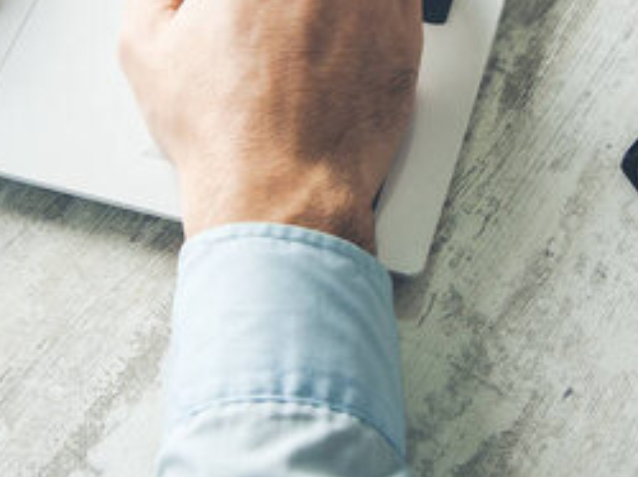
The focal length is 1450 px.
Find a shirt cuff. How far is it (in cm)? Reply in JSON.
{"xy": [284, 327], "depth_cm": 49.2}
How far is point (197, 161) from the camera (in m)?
0.541
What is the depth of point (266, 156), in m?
0.537
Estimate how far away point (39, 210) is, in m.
0.573
